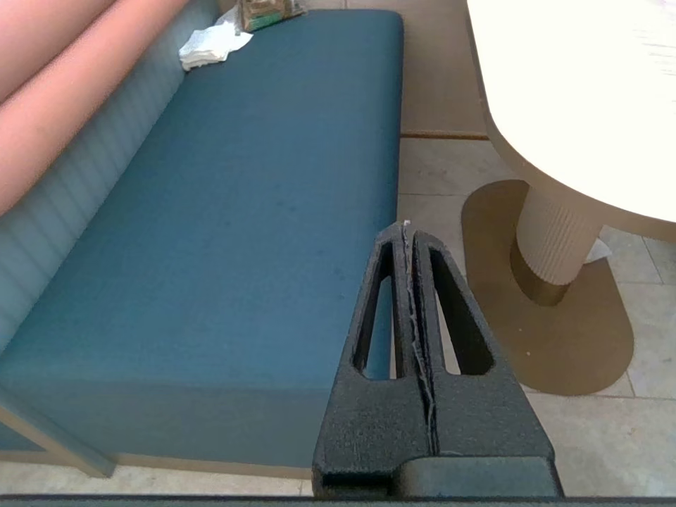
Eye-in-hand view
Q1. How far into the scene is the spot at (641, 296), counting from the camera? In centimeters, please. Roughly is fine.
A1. Its depth is about 122 centimeters.

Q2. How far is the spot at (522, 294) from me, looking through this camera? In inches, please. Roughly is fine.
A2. It's about 48 inches away.

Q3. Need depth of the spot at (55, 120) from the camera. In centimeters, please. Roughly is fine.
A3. Roughly 64 centimeters from the viewpoint.

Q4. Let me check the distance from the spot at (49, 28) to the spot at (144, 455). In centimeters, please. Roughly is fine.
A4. I get 71 centimeters.

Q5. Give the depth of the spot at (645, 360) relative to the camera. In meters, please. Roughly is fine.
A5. 1.10 meters, roughly.

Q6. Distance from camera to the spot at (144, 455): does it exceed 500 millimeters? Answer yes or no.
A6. Yes.

